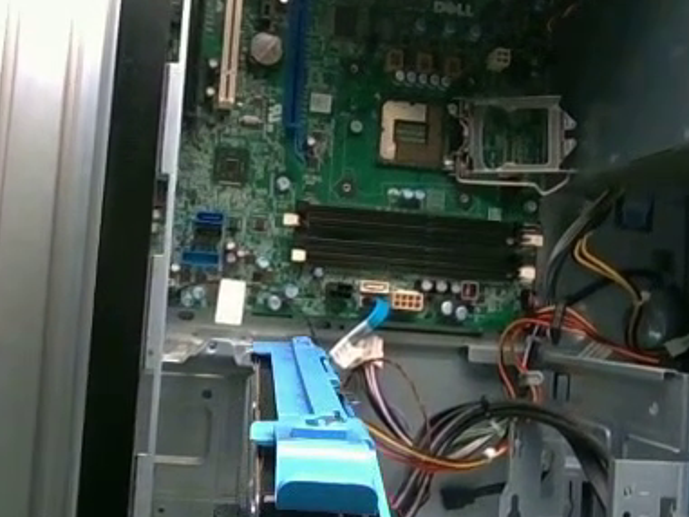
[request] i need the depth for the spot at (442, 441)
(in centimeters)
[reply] 40.9 cm
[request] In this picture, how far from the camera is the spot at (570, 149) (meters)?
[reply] 0.448 m
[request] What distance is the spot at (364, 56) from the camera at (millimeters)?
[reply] 454 mm
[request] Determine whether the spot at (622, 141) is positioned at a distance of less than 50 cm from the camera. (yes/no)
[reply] Yes
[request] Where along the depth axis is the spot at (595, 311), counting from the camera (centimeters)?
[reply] 48.5 cm
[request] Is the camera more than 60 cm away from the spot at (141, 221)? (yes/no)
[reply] No
